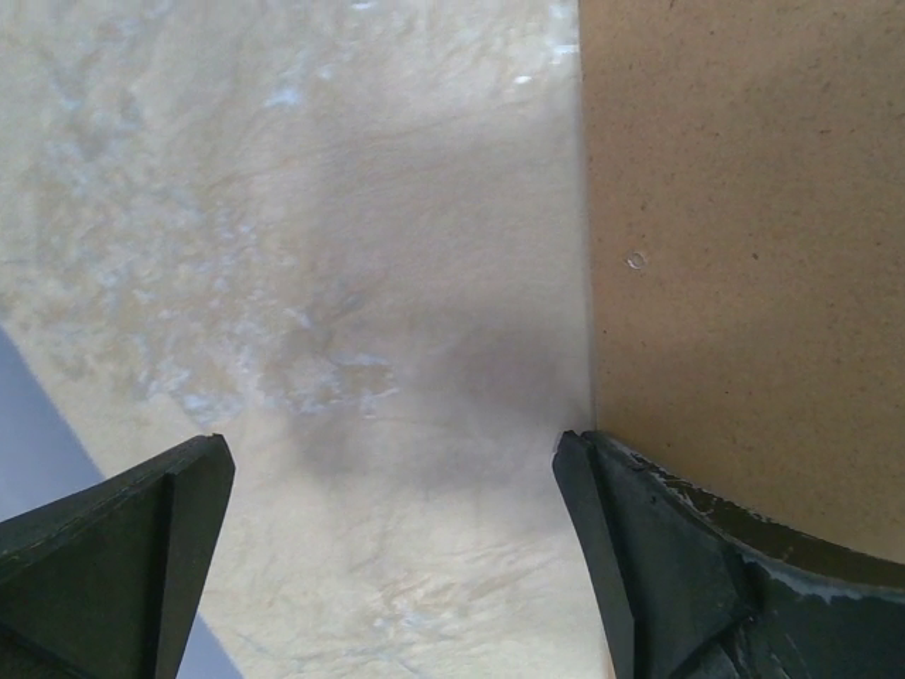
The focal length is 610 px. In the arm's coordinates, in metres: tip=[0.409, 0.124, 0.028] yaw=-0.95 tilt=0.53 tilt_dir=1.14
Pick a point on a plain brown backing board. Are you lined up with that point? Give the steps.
Plain brown backing board: at (805, 126)
Where the gripper would land: (419, 420)
Error right in the picture ≈ 0.076 m
Error up in the picture ≈ 0.075 m
Picture right, in the arm's axes = (cos(yaw), sin(yaw)) = (cos(-0.95), sin(-0.95)) = (0.582, -0.813)
Picture up, in the arm's axes = (-sin(yaw), cos(yaw)) = (0.813, 0.582)
Move = error right × picture right + error up × picture up = 0.076 × (0.582, -0.813) + 0.075 × (0.813, 0.582) = (0.105, -0.018) m
Goal = tip + move = (0.409, 0.124) + (0.105, -0.018) = (0.514, 0.106) m
Length of the move = √(0.105² + (-0.018)²) = 0.107 m
Lined up (within 0.02 m)? 0.107 ≥ 0.02, so no
